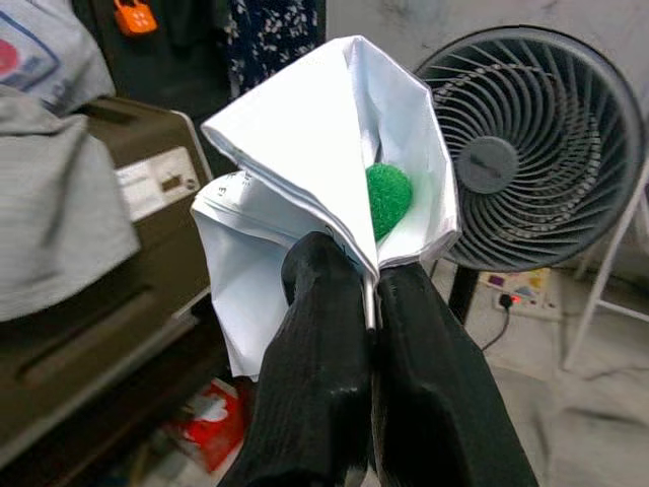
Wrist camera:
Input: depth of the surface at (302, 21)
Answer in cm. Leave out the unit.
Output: 113.6
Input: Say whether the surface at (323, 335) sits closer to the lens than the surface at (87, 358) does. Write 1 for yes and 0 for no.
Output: 1
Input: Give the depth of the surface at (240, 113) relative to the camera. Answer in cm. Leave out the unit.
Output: 9.0
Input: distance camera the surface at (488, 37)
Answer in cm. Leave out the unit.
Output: 39.8
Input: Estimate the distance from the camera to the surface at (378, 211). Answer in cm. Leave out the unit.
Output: 9.7
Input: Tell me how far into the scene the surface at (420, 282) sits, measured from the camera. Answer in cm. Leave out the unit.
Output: 7.6
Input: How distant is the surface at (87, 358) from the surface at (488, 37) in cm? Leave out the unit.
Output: 47.8
